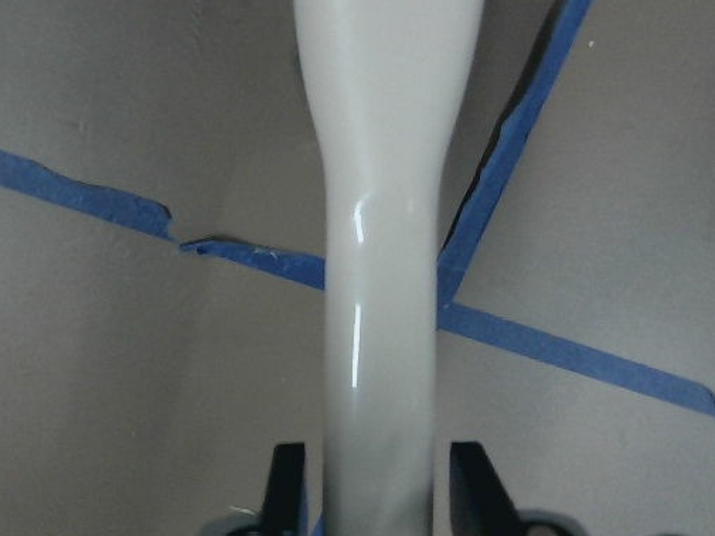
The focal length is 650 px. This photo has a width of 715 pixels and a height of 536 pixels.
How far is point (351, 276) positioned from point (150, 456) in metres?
0.120

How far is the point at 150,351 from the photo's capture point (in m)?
0.201

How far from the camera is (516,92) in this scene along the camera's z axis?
0.598 feet

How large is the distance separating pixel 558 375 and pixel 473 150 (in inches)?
3.30

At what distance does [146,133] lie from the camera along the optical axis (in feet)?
0.581

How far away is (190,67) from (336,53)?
59mm

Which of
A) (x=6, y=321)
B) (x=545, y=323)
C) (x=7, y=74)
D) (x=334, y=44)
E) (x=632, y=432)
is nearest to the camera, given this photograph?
(x=334, y=44)

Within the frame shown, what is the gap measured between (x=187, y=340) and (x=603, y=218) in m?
0.133

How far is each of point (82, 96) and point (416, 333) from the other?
0.110 metres

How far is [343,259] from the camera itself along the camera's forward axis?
0.136 m

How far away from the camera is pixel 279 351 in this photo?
0.677ft

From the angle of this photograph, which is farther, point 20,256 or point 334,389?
point 20,256

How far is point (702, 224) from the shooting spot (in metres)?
0.206

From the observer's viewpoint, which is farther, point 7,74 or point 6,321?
point 6,321

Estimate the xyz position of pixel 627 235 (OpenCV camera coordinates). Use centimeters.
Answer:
(8.3, -1.0, 20.5)

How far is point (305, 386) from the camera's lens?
8.35 inches

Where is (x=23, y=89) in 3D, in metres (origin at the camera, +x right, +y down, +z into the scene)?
(-0.089, -0.047, 0.169)

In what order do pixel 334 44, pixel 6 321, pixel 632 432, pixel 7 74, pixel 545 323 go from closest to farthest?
pixel 334 44 < pixel 7 74 < pixel 6 321 < pixel 545 323 < pixel 632 432

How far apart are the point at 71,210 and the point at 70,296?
0.088 feet

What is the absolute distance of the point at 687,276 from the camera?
0.213 m

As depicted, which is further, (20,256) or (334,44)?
(20,256)

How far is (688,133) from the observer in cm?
19.4

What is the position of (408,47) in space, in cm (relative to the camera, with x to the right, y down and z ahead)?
(1.0, -4.5, 13.1)
